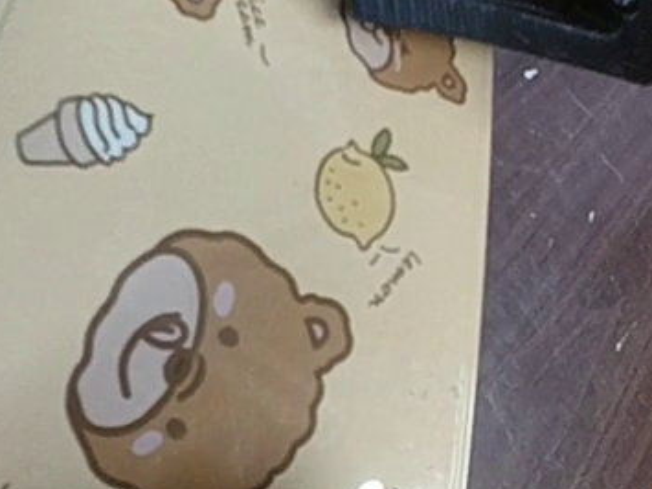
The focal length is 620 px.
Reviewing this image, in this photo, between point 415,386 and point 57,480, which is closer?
point 57,480

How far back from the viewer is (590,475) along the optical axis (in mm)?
210

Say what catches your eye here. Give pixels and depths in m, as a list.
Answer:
- tin lid (190, 276): 0.107 m

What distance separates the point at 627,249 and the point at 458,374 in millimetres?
159

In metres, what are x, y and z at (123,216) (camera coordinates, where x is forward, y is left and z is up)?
(0.103, 0.035, 0.005)

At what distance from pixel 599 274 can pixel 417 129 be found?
0.138m

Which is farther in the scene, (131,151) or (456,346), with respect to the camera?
(456,346)

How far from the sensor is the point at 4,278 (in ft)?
0.300

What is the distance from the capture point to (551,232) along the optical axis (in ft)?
0.739

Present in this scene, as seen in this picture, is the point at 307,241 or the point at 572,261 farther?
the point at 572,261

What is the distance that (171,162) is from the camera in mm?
109

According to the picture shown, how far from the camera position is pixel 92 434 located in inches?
3.70

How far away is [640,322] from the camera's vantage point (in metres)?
0.242

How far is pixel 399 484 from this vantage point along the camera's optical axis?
117mm

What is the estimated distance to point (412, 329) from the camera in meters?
0.125

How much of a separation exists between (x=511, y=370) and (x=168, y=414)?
136 millimetres

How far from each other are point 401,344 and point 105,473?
0.063 metres

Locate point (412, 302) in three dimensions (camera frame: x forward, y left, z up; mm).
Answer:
(127, -18, -12)
